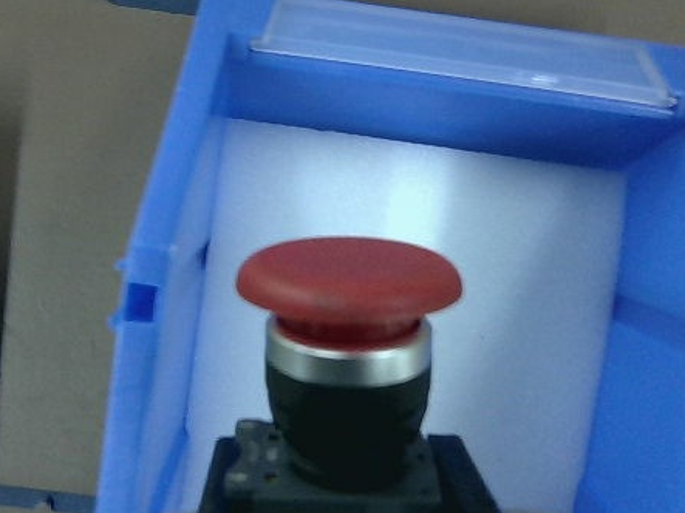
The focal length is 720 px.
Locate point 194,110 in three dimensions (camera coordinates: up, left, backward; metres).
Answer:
(0.047, 0.047, -0.226)

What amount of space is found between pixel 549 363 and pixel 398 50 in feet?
0.496

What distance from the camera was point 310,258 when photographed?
0.149 m

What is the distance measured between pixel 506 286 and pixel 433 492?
0.189 metres

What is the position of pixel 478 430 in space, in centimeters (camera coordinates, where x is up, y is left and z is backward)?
(-7.5, -5.9, -32.2)

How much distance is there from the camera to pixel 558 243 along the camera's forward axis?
1.038ft

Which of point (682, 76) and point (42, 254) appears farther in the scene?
point (42, 254)

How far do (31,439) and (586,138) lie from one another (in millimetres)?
280

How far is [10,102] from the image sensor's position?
1.025 feet

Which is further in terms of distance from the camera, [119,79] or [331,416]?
[119,79]

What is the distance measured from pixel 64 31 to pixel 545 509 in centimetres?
30.1

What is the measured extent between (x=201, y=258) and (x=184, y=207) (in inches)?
2.99

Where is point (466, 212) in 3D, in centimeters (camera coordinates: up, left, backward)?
(1.9, -5.2, -31.2)

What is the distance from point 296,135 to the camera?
301 millimetres

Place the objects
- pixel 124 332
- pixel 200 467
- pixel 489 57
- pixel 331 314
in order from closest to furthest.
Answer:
pixel 331 314 < pixel 124 332 < pixel 489 57 < pixel 200 467

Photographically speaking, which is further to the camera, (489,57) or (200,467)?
(200,467)

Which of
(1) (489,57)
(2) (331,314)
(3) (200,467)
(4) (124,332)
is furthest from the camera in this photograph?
(3) (200,467)

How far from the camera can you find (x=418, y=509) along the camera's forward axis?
0.135 meters

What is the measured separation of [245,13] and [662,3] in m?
0.198

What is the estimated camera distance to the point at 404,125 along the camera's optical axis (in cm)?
29.3

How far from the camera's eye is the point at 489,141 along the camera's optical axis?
301 millimetres

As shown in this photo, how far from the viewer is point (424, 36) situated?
0.272 meters

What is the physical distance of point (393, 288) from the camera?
0.138m
